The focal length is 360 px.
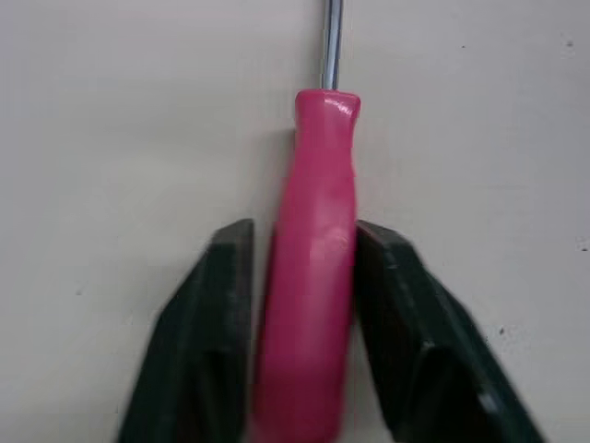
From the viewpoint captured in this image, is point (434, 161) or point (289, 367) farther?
point (434, 161)

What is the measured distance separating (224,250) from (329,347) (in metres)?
0.03

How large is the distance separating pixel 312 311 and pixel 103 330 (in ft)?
0.18

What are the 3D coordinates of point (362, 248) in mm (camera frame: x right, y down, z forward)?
(16, 7, 85)

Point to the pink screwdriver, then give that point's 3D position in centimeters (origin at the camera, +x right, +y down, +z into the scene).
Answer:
(312, 277), at (0.4, 1.3, 8.0)

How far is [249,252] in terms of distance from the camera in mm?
84

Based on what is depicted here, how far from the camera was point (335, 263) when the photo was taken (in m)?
0.08

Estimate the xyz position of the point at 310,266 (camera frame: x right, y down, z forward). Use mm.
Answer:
(3, 10, 81)

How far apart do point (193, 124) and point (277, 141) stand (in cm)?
2.6

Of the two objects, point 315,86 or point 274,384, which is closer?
point 274,384

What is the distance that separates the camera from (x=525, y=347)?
3.68 inches

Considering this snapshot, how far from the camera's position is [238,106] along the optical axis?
10.9 cm

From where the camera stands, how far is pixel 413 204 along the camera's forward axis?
0.10m

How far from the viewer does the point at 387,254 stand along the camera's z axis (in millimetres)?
72

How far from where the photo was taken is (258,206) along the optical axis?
102mm

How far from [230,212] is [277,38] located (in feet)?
0.19

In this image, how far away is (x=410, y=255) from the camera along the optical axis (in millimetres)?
72
